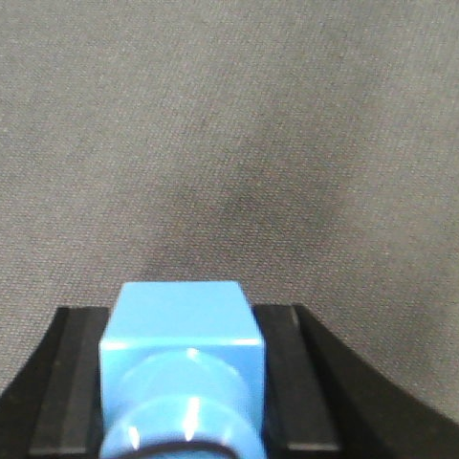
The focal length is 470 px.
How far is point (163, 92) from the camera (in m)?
0.253
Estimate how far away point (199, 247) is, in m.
0.238
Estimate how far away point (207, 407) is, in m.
0.075
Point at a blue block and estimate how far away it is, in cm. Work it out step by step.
Pixel: (184, 348)
Edge pixels: (100, 370), (264, 370)
Apparent size = 264 - 100 = 164 px
Real size ≈ 3.0 cm
Distance from the camera = focal length · real size / apparent size = 470 · 3.0 / 164 = 8.6 cm
